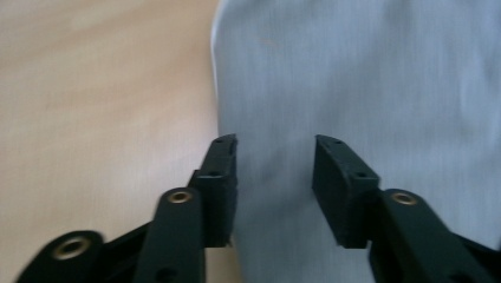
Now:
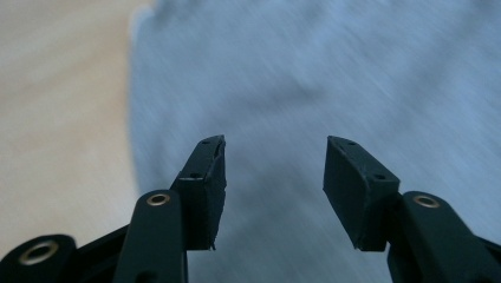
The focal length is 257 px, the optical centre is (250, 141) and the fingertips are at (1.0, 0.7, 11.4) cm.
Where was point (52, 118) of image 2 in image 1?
[96, 72]
